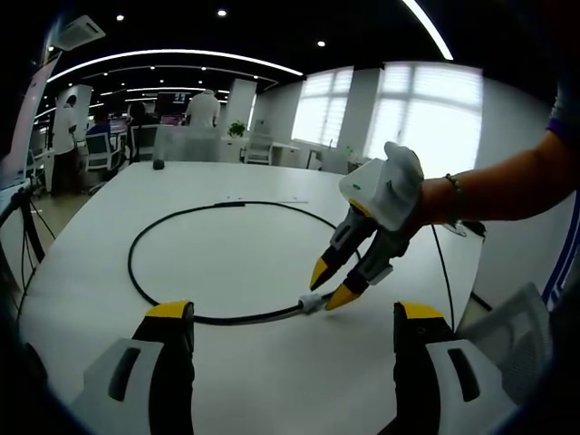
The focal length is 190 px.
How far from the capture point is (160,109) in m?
2.25

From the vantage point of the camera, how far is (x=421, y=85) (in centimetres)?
182.3

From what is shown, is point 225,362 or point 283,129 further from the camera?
point 283,129

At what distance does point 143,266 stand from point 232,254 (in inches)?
6.17

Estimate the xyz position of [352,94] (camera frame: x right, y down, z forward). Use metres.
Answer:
(1.142, -2.379, 2.987)

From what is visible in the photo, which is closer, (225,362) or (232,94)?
(225,362)

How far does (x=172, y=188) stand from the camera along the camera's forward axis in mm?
523

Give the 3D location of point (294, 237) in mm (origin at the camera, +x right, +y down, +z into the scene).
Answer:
(4, 41, 414)

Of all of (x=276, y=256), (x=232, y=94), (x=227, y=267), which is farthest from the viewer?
(x=232, y=94)

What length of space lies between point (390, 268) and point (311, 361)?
0.448 ft

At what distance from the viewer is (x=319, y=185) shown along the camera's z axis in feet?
3.06

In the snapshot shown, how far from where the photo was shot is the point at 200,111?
6.708ft

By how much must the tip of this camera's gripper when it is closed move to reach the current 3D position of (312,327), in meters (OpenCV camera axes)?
(0.020, 0.078, 0.097)

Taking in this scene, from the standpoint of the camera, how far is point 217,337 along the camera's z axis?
171 millimetres

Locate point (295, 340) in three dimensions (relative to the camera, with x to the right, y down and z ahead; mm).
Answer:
(3, 141, 191)

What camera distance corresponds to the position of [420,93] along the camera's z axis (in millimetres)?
1892

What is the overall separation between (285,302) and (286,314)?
2.1 centimetres

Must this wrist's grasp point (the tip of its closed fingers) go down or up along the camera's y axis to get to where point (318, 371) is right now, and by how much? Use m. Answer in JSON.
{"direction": "down", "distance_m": 0.104}

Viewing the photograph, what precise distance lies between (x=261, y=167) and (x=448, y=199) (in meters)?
1.02

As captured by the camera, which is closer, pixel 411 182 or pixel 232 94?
pixel 411 182

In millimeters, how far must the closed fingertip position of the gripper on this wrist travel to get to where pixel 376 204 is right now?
105

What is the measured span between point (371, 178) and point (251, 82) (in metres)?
6.95

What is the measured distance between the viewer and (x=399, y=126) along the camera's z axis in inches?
91.43

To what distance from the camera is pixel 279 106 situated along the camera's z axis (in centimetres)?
538.6

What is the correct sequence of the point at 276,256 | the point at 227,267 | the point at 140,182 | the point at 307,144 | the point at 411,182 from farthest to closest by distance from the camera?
the point at 307,144 → the point at 140,182 → the point at 276,256 → the point at 227,267 → the point at 411,182

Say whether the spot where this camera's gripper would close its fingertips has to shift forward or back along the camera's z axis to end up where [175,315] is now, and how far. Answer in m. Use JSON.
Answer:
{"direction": "back", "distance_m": 0.038}

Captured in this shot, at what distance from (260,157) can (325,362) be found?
3.43 metres
